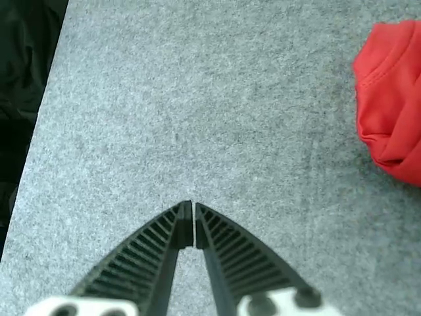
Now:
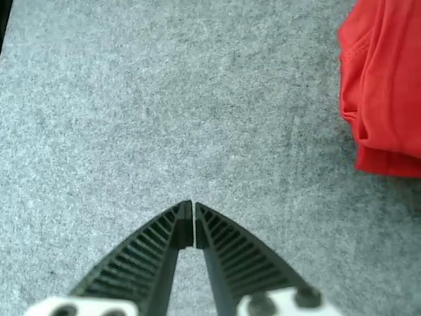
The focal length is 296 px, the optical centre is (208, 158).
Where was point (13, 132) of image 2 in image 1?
[55, 156]
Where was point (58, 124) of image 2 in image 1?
[95, 148]
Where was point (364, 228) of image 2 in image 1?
[383, 247]
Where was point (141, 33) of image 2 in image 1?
[171, 67]
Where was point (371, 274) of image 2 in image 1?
[392, 292]
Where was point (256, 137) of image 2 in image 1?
[278, 160]
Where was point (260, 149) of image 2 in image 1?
[282, 171]
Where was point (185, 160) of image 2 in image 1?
[211, 182]
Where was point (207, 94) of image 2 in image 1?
[231, 121]
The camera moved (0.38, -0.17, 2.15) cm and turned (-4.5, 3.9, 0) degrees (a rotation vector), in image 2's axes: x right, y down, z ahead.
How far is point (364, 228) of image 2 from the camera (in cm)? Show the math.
Match in image 1: (383, 247)
Lens distortion: small
With the camera's turn undone = (383, 247) rotated by (4.5, -3.9, 0) degrees = (354, 219)
Parallax in x = 354 − 364 = -10 px
Pixels from centre = 354 − 208 = 146 px
Depth = (focal length × move right − pixels from centre × move ahead) ÷ parallax = (296 × 0.38 − 146 × 2.15) ÷ (-10) = (112.48 − 313.9) ÷ (-10) = -201.42 ÷ (-10) = 20.1 cm
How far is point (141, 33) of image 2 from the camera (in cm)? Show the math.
Match in image 1: (171, 67)
Lens distortion: small
With the camera's turn undone = (171, 67) rotated by (4.5, -3.9, 0) degrees = (149, 40)
Parallax in x = 149 − 141 = 8 px, too small to triangulate
Depth ≈ 30.0 cm
